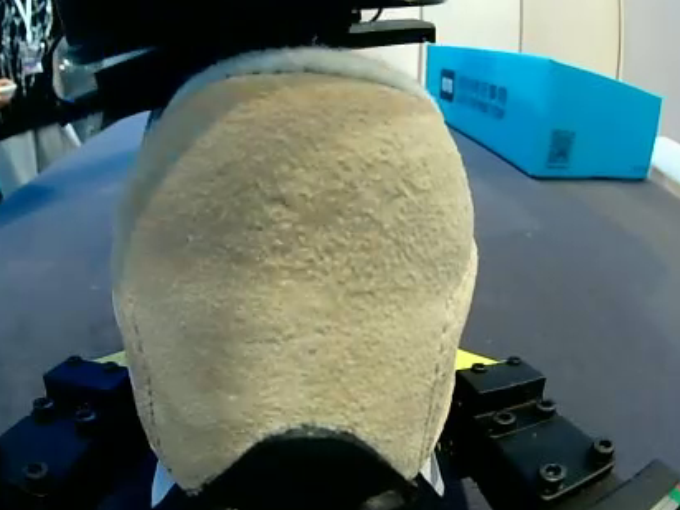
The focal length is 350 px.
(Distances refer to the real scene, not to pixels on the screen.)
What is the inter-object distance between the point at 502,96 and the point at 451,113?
0.153 m

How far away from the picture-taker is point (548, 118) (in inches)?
12.67

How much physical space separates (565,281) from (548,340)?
0.064 metres

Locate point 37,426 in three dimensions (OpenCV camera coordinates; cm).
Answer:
(-6.5, 4.2, 4.8)

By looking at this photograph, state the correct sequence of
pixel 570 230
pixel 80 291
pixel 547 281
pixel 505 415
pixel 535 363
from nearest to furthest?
pixel 505 415 < pixel 535 363 < pixel 80 291 < pixel 547 281 < pixel 570 230

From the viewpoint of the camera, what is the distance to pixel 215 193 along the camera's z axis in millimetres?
51

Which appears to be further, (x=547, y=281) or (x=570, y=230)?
(x=570, y=230)

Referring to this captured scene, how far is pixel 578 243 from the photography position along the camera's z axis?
0.804ft

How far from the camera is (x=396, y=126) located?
0.181ft

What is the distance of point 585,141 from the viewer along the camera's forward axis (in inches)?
13.50

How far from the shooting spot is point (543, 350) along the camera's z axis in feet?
0.515

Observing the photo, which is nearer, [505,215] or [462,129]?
[505,215]

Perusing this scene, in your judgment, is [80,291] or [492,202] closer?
[80,291]

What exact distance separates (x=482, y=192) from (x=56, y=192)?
46.3 centimetres

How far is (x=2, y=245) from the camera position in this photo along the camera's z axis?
19.9 cm

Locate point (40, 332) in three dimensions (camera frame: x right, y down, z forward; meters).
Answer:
(-0.165, 0.051, 0.139)

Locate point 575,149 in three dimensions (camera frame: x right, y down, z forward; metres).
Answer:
(0.299, -0.118, 0.347)

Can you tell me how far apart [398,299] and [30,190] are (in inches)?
18.08

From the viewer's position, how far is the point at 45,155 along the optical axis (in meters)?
0.900

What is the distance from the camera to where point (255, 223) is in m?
0.053

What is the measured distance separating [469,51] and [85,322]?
568mm

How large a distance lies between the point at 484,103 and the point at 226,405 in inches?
19.74

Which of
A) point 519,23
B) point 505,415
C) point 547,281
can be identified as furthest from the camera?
point 519,23
